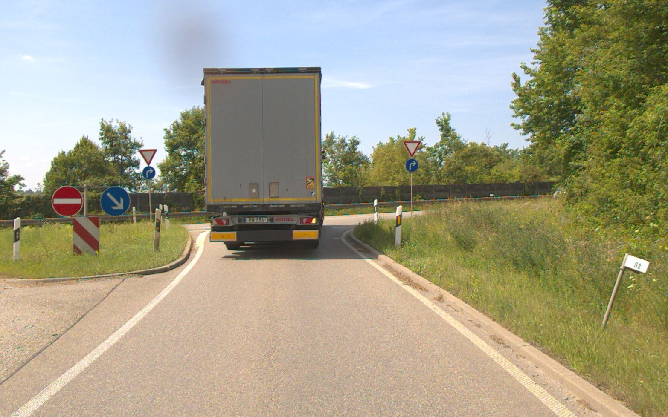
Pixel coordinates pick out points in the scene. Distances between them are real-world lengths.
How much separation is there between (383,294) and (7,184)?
43.9m

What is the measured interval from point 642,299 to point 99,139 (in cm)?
5129

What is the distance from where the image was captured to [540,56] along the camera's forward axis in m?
30.8

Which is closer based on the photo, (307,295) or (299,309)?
(299,309)

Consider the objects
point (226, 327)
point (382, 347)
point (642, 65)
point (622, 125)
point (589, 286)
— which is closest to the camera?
point (382, 347)

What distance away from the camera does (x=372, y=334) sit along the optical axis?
7.21 m

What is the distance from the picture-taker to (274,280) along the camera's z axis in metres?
11.3

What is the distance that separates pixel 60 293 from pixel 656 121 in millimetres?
11452

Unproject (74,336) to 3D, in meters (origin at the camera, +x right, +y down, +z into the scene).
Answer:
(-2.67, 1.25, 7.07)

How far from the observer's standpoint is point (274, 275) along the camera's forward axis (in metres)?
12.1

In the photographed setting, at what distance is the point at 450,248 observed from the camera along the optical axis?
1544 cm

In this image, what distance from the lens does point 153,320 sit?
8032 millimetres

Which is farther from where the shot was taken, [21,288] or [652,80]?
[652,80]

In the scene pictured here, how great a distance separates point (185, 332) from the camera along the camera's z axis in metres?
7.20

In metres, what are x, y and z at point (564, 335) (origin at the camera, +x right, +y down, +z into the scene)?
(2.09, 1.10, 6.35)

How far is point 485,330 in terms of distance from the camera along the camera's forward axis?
24.1 ft

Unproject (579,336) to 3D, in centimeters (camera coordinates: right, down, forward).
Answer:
(224, 111, 637)

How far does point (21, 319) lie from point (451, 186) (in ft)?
180

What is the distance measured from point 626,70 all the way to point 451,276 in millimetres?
10910

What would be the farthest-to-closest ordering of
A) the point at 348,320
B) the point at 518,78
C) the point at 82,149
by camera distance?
1. the point at 82,149
2. the point at 518,78
3. the point at 348,320

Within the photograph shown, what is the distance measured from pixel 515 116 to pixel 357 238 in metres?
16.5

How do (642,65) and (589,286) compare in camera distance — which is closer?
(589,286)

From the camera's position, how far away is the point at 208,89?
14.6 m
